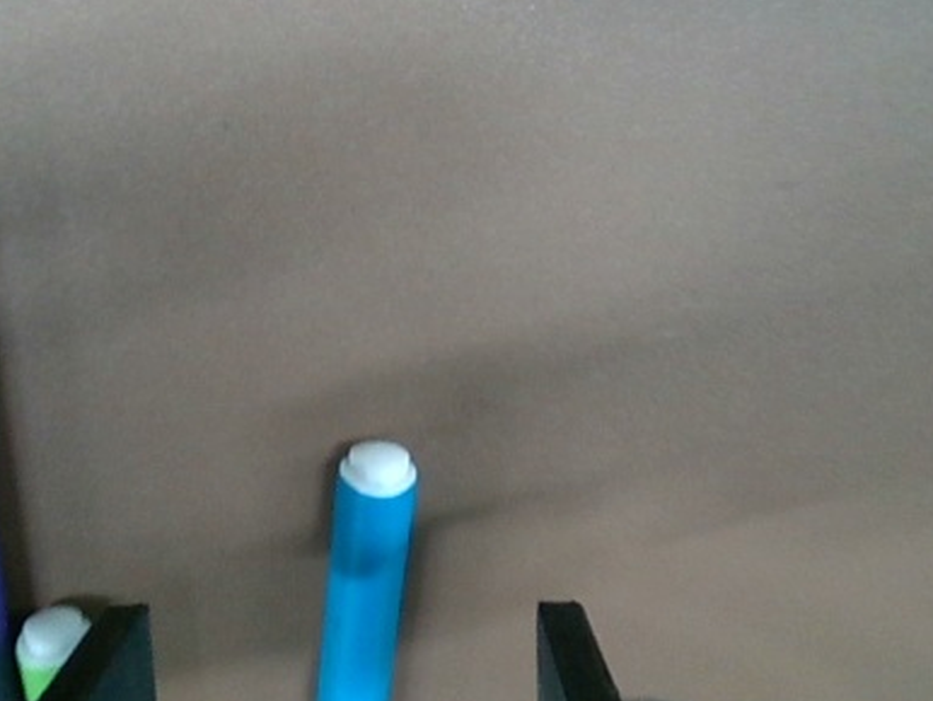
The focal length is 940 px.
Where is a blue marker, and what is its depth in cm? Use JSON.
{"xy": [375, 489], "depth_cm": 18.2}
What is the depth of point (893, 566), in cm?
20.5
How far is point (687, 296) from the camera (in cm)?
18.4
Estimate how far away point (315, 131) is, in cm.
17.2
